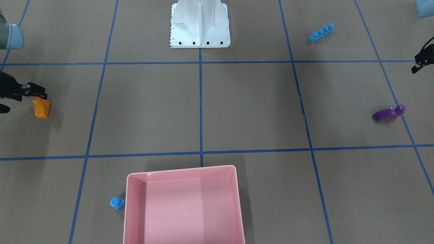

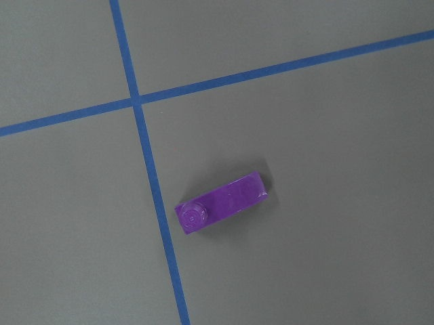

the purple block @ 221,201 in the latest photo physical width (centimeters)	3.0
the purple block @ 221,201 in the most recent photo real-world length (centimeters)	9.4
